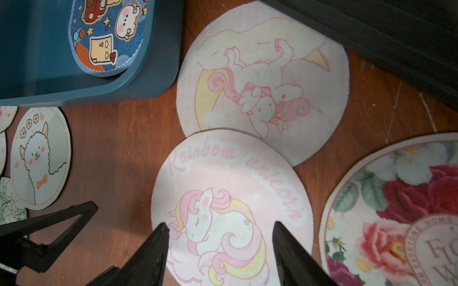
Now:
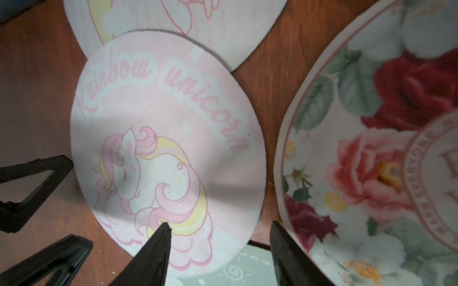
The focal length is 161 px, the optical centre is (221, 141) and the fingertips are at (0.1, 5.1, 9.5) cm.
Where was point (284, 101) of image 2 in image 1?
[326, 191]
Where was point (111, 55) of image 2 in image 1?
[207, 139]
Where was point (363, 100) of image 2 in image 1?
[377, 201]
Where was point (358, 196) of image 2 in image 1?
[378, 262]
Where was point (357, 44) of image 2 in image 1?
[371, 169]
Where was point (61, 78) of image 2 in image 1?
[157, 142]
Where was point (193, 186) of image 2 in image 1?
[255, 239]
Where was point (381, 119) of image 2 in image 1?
[388, 213]
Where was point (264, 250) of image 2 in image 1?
out of view
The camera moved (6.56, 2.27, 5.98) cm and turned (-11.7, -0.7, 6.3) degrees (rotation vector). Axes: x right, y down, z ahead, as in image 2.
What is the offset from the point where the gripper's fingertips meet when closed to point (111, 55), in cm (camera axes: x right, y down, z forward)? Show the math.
Match in image 1: (207, 139)
Lens distortion: small
Without the rotation = (207, 139) rotated by (11.7, 0.7, -6.3) degrees = (207, 107)
Parallax in x = 207 − 111 = 96 px
Pixels from centre = 207 − 221 = -14 px
Depth = (focal length × move right − pixels from centre × move ahead) / parallax = (161 × 6.56 − (-14) × 5.98) / 96 = (1056.16 − (-83.72)) / 96 = 1139.88 / 96 = 11.9 cm
Right of the camera ≈ -8.1 cm
Down from the camera ≈ -5.9 cm
Offset = (right, down, depth) − fingertips = (-8.1, -5.9, 11.9) − (0.1, 5.1, 9.5) = (-8.2, -11.0, 2.4) cm
Is that point where the fingertips would close? no
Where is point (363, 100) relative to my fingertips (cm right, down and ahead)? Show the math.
Match in image 1: (377, 201)
Lens distortion: small, but non-square pixels can throw off triangulation
Estimated depth ≈ 7.8 cm
Right of the camera ≈ 7.0 cm
Down from the camera ≈ -1.8 cm
Offset = (right, down, depth) − fingertips = (7.0, -1.8, 7.8) − (0.1, 5.1, 9.5) = (6.9, -6.9, -1.7) cm
Is that point where the fingertips would close? no
